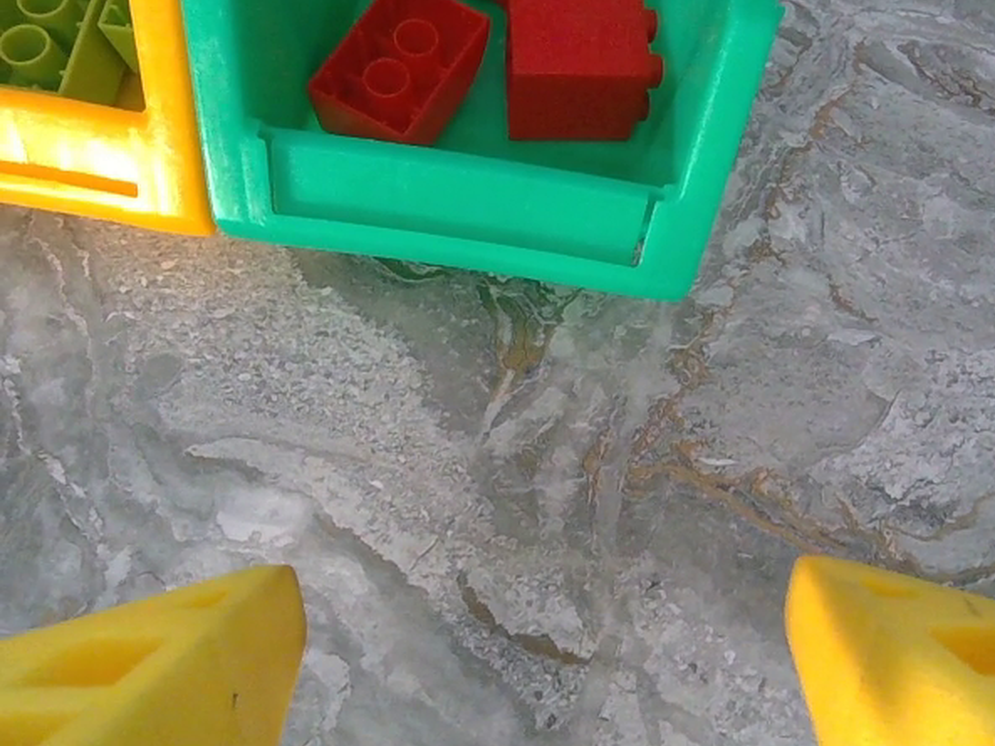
<question>Is the pointing axis of your fingers within 1 inch of the green container at [455, 203]?</question>
<answer>no</answer>
<question>How far should I advance the hand so its fingertips are level with the green container at [455, 203]?</question>
<answer>3.5 inches</answer>
